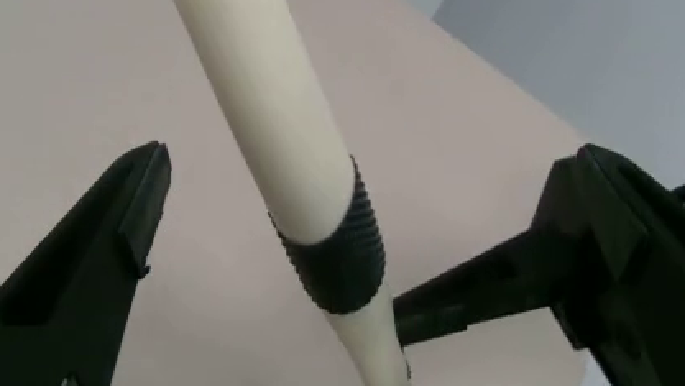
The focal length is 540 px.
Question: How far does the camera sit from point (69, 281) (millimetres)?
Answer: It's about 88 mm away.

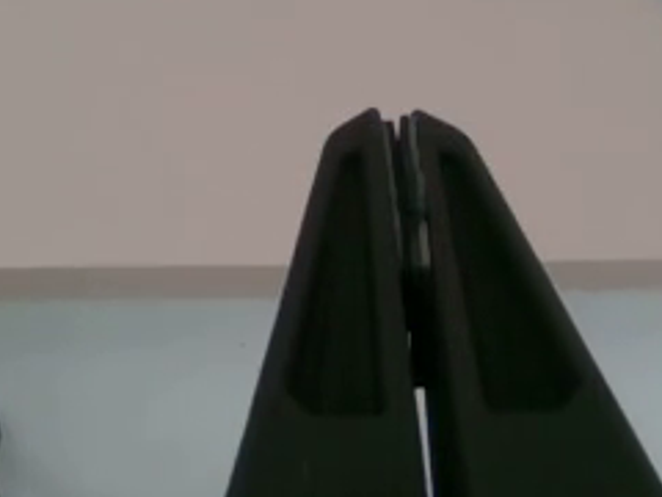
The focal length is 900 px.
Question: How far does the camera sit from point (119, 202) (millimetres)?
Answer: It's about 360 mm away.

